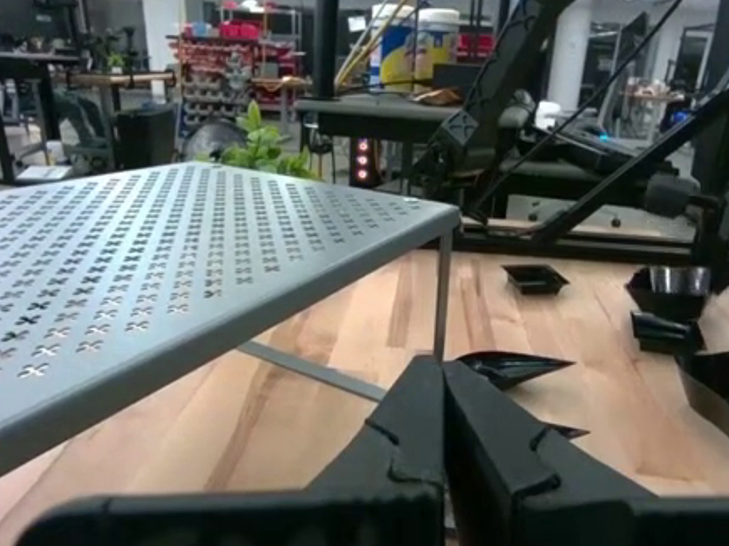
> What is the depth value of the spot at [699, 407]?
39.9 cm
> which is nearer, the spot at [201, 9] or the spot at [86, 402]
the spot at [86, 402]
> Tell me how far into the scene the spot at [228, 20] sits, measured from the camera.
382.0 cm
